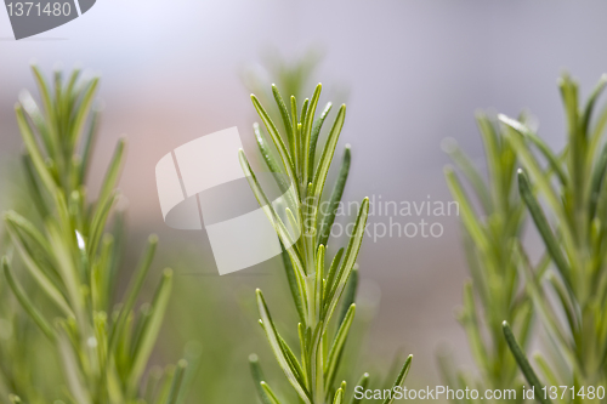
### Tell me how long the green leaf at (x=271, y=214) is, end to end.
Around 25mm, longest side.

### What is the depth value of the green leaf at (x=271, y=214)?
Somewhere near 121mm.

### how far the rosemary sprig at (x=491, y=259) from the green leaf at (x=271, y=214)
82mm or so.

